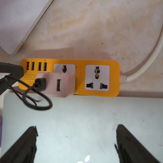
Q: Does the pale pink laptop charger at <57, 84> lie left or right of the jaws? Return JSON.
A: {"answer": "left"}
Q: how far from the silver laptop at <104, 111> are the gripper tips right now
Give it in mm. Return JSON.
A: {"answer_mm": 88}
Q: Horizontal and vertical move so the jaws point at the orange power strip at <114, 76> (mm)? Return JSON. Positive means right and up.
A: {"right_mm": 54, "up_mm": 11}
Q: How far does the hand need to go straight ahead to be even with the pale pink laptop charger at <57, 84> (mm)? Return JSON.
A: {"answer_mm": 44}
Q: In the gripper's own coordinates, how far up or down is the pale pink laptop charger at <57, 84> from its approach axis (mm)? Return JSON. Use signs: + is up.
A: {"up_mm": 19}
